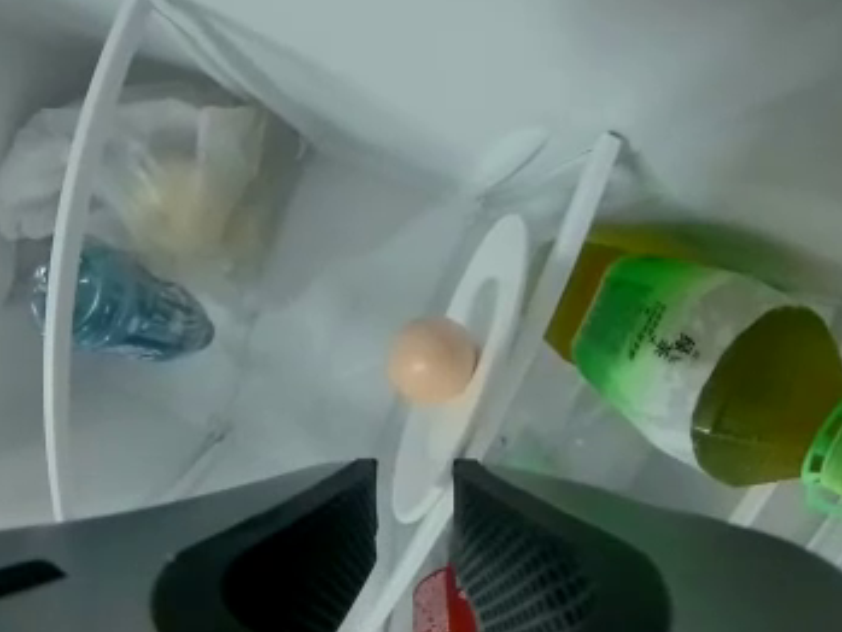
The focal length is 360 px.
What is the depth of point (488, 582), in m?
0.082
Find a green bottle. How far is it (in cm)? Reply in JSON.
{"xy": [722, 370], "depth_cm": 11.1}
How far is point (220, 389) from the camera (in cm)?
43.2
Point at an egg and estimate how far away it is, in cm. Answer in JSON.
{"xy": [428, 360], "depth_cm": 15.6}
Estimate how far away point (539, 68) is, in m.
0.104
